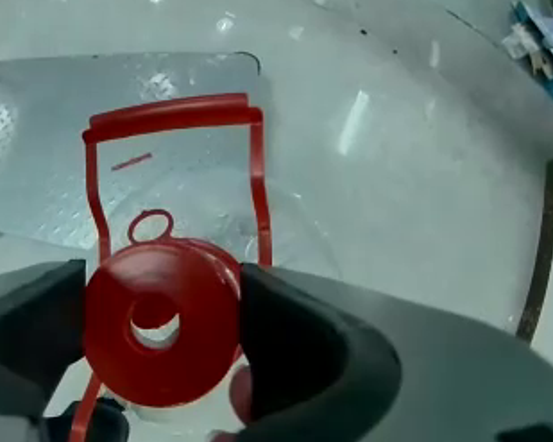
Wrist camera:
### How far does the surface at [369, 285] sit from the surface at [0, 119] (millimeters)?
About 1347 millimeters, straight-line.

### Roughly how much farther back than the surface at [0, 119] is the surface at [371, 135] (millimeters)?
It's 504 millimeters deeper.

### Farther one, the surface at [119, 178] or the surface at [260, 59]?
The surface at [260, 59] is further.

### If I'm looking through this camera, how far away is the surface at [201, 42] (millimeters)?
The surface at [201, 42] sits about 930 millimeters away.

